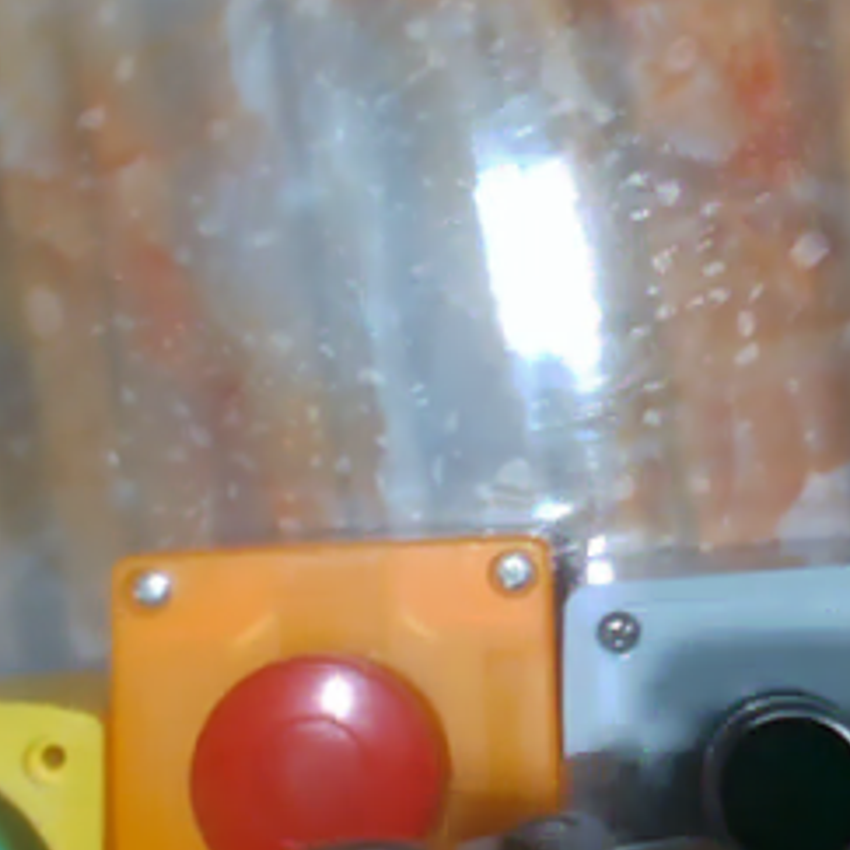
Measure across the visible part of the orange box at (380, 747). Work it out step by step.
True size ≈ 7.8 cm
Edges: (114, 759), (558, 740)
Size in pixels = √((558 − 114)² + (759 − 740)²) = 444 px
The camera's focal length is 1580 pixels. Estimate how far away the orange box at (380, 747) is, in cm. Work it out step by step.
Distance from the camera = focal length × true size / size in pixels = 1580 × 7.8 / 444 = 27.8 cm
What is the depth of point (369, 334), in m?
0.34
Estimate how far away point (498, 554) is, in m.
0.28
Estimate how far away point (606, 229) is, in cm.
34.4
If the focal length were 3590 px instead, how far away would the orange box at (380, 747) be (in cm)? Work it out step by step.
Distance from the camera = focal length × true size / size in pixels = 3590 × 7.8 / 444 = 63.1 cm
